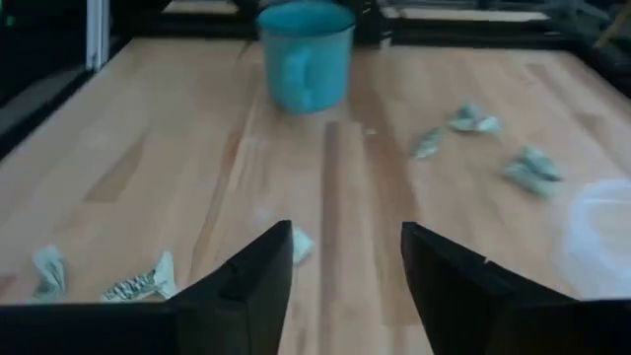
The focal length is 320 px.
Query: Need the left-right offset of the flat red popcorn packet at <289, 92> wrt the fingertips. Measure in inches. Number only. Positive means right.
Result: no flat red popcorn packet in view
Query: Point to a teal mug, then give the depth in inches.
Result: <307, 54>, 12.6 inches
